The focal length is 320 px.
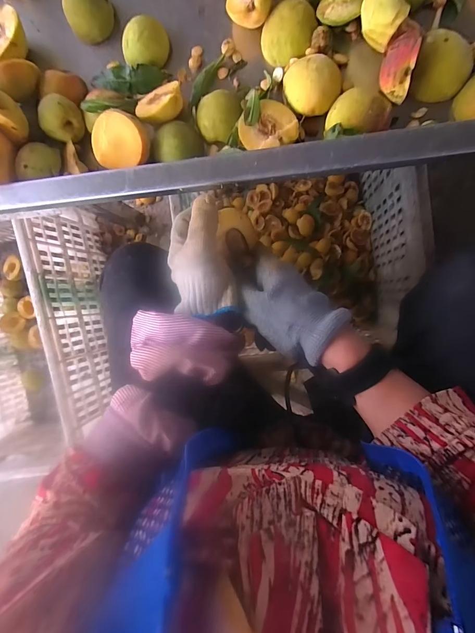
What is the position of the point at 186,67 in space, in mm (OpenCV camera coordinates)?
(-55, -269, 347)

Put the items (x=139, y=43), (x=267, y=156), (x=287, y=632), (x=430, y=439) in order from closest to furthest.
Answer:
1. (x=287, y=632)
2. (x=430, y=439)
3. (x=267, y=156)
4. (x=139, y=43)

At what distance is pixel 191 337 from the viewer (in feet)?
0.908

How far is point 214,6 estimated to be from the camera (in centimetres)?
34.2

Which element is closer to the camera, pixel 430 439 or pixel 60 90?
pixel 430 439

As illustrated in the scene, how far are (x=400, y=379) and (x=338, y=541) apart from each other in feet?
0.438

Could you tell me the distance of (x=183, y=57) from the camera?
0.349 m

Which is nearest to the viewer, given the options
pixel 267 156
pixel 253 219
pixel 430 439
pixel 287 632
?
pixel 287 632

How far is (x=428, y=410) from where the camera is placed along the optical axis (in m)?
0.246

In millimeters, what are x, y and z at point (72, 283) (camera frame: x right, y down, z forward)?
(-321, -63, 625)

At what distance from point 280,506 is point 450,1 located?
17.88 inches

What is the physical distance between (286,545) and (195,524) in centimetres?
5.2

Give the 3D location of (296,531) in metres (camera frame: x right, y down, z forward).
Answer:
(0.034, 0.122, 0.182)

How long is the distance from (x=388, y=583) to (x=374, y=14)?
0.406 meters

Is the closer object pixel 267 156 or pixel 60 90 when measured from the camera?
pixel 267 156

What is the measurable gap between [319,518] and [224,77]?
405mm

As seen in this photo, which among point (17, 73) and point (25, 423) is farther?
point (25, 423)

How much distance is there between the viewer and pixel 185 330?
278 mm

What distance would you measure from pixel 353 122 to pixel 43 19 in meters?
0.384

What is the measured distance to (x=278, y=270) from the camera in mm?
303

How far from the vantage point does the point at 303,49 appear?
31.1 centimetres

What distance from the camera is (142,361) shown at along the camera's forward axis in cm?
28.2

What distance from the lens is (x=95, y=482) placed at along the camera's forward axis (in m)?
0.248
